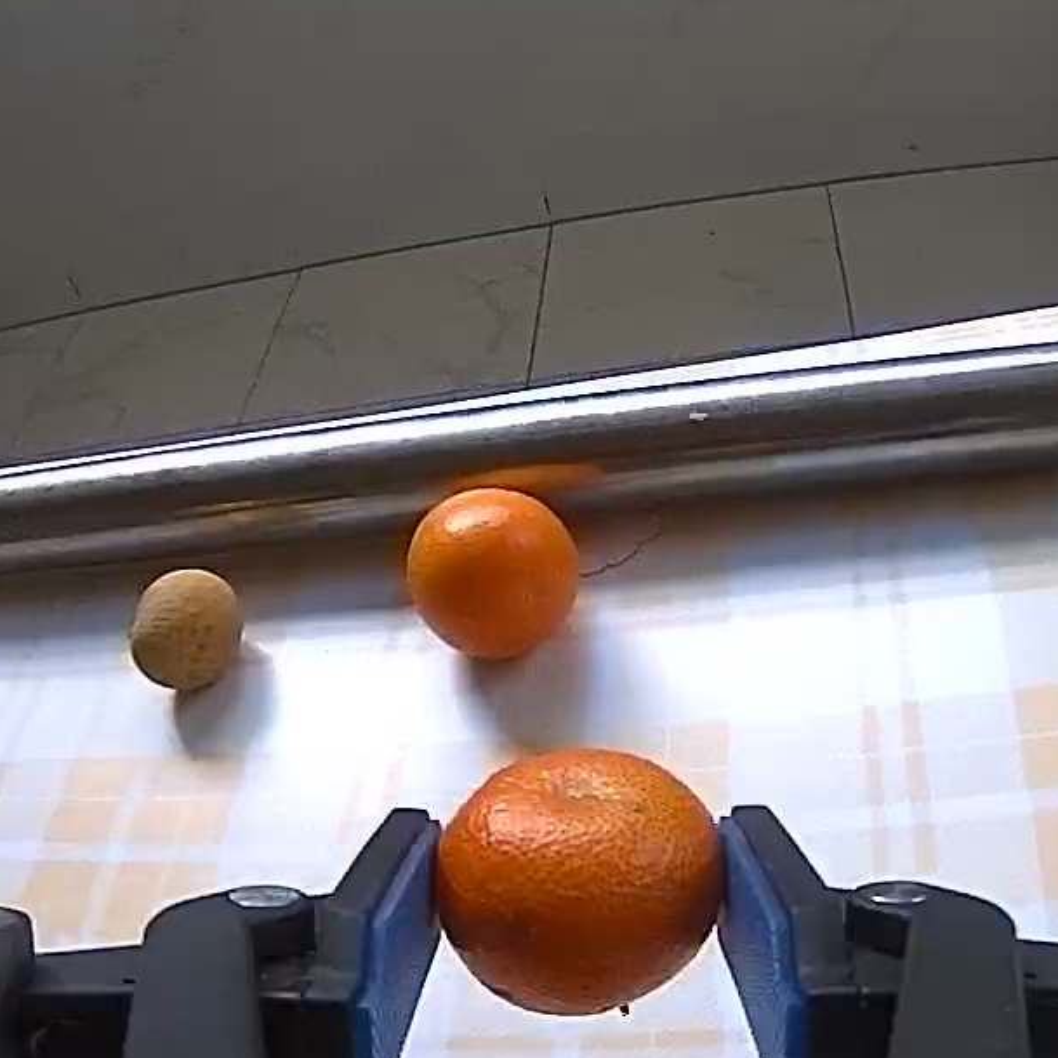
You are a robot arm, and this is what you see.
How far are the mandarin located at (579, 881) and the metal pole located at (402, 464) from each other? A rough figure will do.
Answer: I'd say 8 inches.
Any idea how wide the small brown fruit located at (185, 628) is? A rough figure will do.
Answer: roughly 1 inch
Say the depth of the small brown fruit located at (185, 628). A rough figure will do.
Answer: 11 inches from the camera.
